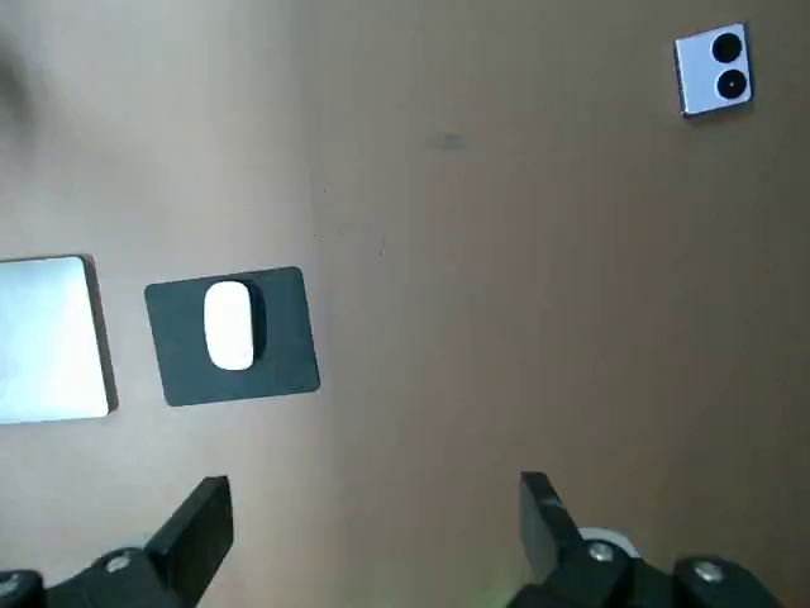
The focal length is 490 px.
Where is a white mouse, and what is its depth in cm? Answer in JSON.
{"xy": [229, 319], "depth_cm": 60.7}
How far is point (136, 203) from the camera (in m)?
0.609
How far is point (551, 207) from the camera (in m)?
0.590
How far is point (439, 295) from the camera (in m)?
0.611
